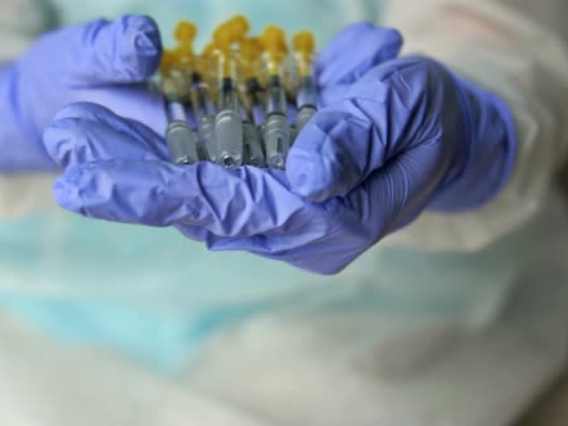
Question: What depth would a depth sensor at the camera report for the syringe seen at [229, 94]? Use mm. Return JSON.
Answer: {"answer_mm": 767}

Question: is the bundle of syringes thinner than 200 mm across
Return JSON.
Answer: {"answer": true}

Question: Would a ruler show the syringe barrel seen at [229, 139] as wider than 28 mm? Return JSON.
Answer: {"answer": false}

